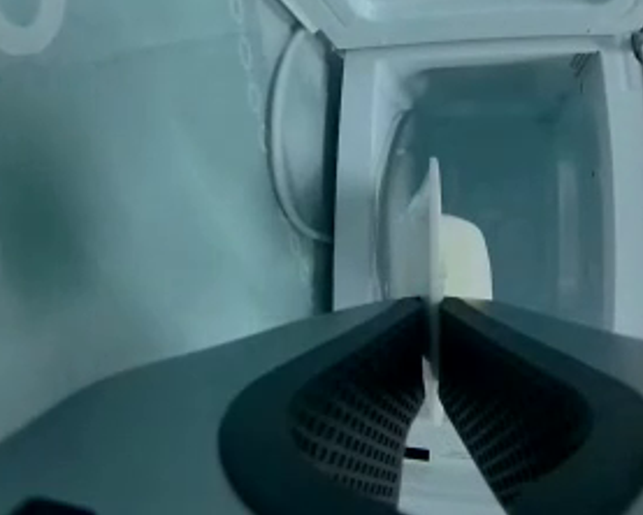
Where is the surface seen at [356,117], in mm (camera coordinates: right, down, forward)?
(24, -109, 263)

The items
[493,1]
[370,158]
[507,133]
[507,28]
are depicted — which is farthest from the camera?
[507,133]

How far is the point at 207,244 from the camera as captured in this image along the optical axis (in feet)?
0.642

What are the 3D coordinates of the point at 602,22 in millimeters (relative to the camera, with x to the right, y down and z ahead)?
(178, -143, 140)

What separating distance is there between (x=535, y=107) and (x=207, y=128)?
0.400 m

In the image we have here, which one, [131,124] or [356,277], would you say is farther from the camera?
[356,277]

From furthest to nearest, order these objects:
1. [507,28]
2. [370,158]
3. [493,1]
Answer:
1. [370,158]
2. [507,28]
3. [493,1]

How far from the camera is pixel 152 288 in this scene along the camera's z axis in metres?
0.168

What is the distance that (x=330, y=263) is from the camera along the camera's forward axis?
315mm

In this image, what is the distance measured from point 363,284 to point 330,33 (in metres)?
0.193

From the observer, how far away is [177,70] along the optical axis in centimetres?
15.4

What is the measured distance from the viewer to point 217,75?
0.176 meters

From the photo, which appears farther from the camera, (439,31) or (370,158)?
(370,158)

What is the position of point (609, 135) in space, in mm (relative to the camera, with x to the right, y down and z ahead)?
(198, -73, 179)

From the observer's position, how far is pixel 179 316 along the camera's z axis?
18.5cm

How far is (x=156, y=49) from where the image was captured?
141mm

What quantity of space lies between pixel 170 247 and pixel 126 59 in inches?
3.37

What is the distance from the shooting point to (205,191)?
188 millimetres

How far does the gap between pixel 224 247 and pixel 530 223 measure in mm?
408

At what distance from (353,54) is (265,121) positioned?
10.3 cm

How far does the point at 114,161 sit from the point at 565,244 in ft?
1.589

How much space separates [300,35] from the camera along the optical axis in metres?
0.218

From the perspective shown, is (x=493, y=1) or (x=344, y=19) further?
(x=344, y=19)
